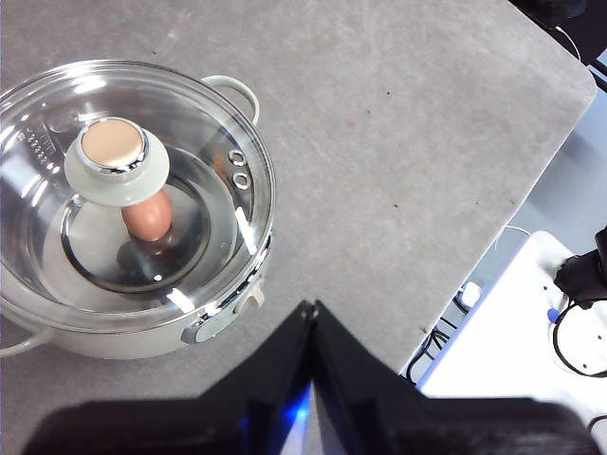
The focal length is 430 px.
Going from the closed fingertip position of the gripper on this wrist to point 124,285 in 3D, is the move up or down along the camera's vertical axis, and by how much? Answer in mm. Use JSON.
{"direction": "down", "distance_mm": 28}

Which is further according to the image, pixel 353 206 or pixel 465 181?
pixel 465 181

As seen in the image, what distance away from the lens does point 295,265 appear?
49.7cm

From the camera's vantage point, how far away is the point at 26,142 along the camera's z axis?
1.170 feet

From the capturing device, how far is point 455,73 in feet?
2.23

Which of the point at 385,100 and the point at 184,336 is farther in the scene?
the point at 385,100

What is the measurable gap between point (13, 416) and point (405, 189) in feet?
1.60

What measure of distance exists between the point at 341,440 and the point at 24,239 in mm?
372

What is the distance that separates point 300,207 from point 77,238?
24.2 centimetres

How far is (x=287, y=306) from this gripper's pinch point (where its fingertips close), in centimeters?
35.0

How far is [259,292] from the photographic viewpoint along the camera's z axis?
1.259 ft

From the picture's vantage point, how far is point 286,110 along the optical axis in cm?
57.8

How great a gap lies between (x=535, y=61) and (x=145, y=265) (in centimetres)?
70.7

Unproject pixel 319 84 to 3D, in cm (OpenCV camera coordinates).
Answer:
(1.2, -20.2, 60.8)

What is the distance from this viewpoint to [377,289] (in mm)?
510

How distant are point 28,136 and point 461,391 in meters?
0.54

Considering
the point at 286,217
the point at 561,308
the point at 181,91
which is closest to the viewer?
the point at 181,91

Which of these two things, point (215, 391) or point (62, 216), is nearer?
point (215, 391)

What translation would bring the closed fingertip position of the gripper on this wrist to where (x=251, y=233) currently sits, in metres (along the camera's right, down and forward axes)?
(-0.049, -0.022, 0.230)

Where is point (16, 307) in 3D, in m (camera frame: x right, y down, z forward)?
(-0.200, 0.054, 0.295)

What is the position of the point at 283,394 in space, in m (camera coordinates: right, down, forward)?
(-0.005, 0.032, 0.082)

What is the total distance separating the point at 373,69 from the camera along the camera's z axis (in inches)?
25.33

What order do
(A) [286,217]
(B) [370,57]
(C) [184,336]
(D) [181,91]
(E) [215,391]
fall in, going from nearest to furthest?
1. (E) [215,391]
2. (C) [184,336]
3. (D) [181,91]
4. (A) [286,217]
5. (B) [370,57]

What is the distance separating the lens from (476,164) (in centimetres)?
61.9

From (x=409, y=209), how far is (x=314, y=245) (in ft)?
0.47

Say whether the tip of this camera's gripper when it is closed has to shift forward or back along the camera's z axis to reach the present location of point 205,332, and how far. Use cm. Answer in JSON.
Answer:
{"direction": "forward", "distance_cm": 23.2}

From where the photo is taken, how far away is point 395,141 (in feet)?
1.98
